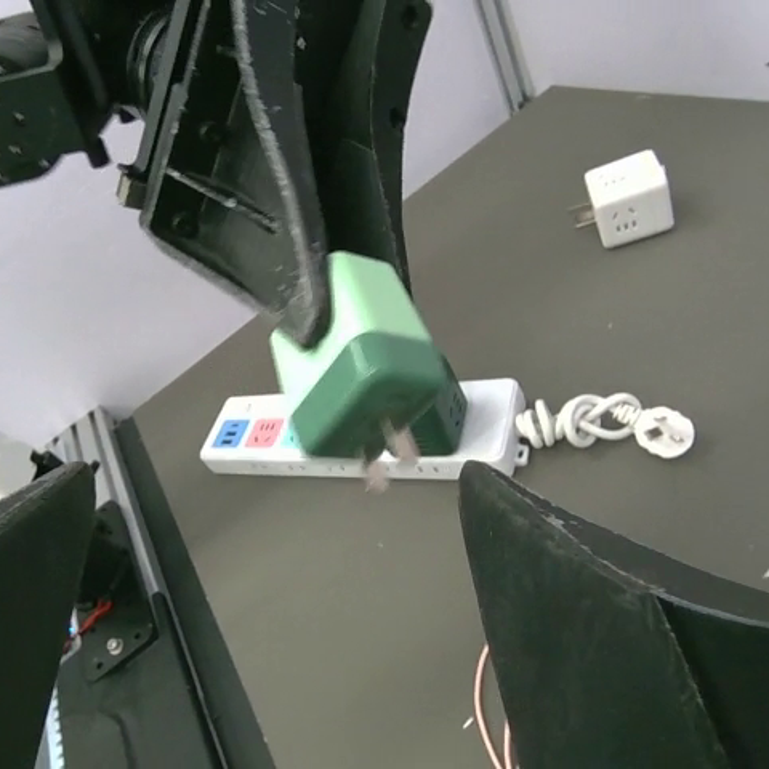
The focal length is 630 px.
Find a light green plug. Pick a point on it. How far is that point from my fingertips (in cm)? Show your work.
Where the fingertips would meet: at (277, 474), depth ≈ 14.9 cm
Light green plug: at (354, 388), depth ≈ 15.4 cm
Ahead = object depth − fingertip depth = 15.4 − 14.9 = 0.5 cm
Right of the fingertips ≈ 1.9 cm
Down from the fingertips ≈ -2.0 cm
Total distance = √(ahead² + right² + down²) = √(0.5² + 1.9² + (-2.0)²) = 2.8 cm
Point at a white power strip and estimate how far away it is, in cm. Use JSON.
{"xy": [252, 441], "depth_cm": 59.3}
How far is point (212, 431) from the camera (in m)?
0.634
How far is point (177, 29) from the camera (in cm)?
19.4
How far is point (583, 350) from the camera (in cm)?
51.1
